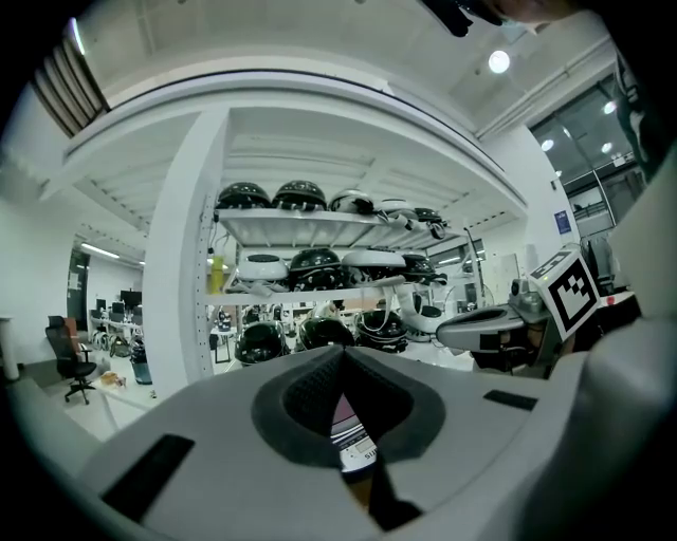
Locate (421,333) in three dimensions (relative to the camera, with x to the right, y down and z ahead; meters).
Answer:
(0.570, 0.463, 1.012)

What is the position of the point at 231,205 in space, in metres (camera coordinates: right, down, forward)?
(-0.543, -0.311, 0.675)

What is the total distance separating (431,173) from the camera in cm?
181.8

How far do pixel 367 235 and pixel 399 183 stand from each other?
1.44 m

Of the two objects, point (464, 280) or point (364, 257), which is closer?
point (364, 257)

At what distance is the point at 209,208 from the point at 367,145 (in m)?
1.27

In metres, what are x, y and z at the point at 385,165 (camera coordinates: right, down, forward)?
(0.503, -1.150, 1.576)

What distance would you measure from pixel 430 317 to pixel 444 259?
16.455 feet

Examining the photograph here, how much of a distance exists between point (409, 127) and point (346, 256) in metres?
1.36

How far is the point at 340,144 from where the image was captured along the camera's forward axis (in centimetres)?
139.2

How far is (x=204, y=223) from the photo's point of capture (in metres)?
0.63

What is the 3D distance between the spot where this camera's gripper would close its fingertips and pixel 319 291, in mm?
655

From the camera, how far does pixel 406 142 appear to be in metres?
1.11

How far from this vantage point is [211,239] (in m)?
0.64

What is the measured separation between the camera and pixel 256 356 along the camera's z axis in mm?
708

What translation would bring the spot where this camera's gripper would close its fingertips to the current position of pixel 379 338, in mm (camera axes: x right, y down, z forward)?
(228, 380, 805)

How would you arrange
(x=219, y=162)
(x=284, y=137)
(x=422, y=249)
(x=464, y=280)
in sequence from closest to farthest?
(x=219, y=162) < (x=464, y=280) < (x=284, y=137) < (x=422, y=249)

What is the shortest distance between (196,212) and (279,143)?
1.20 m

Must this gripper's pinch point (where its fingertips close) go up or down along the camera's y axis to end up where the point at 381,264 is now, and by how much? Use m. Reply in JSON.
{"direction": "up", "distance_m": 0.070}

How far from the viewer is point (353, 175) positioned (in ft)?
6.15

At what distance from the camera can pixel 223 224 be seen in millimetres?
776

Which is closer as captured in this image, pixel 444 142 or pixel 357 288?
pixel 357 288

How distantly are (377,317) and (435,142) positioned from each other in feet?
5.71

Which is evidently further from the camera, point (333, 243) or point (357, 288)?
point (333, 243)

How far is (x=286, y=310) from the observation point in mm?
4771

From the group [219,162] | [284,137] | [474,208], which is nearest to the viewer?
[219,162]

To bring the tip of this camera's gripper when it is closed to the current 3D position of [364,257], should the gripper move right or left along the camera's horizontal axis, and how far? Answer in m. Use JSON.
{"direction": "right", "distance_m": 0.126}
